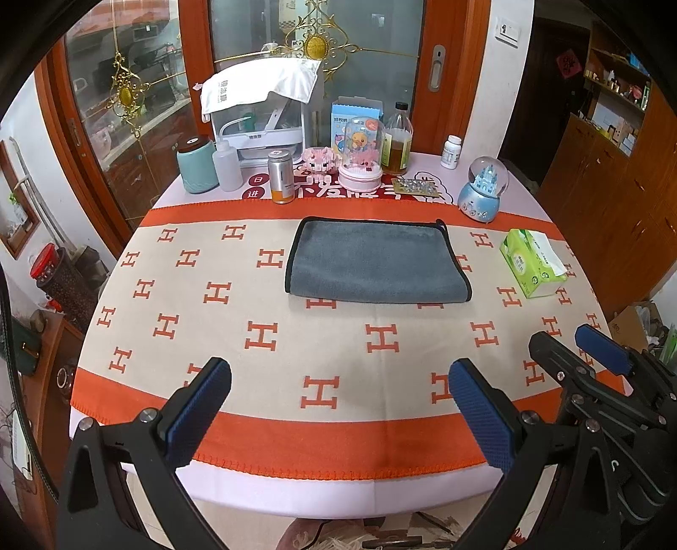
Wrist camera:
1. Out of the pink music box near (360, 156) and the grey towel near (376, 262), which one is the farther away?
pink music box
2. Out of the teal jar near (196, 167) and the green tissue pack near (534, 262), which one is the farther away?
teal jar
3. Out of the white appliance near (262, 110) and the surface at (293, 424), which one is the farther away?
white appliance near (262, 110)
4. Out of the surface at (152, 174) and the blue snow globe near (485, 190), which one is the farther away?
surface at (152, 174)
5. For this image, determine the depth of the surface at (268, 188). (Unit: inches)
23.3
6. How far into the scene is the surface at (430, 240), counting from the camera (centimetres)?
47.5
